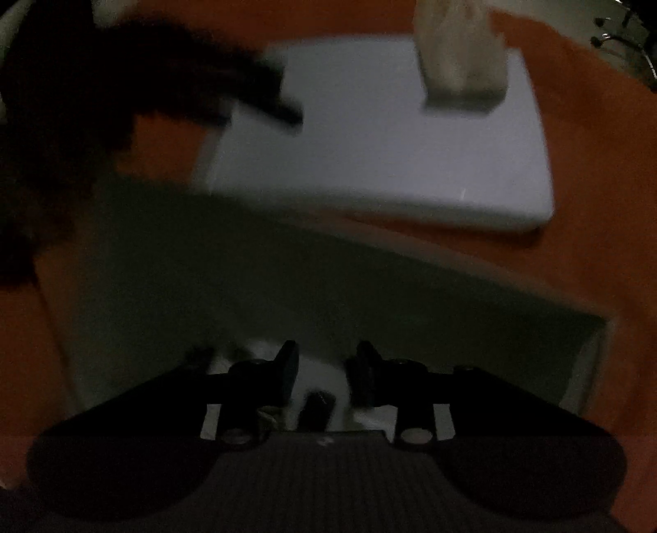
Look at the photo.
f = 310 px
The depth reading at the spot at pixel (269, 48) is thirty-three centimetres.
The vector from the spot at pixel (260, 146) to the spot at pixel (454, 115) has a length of nineteen centimetres.
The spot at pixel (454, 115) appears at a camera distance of twenty-four centimetres.
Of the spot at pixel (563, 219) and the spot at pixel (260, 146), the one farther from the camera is the spot at pixel (260, 146).
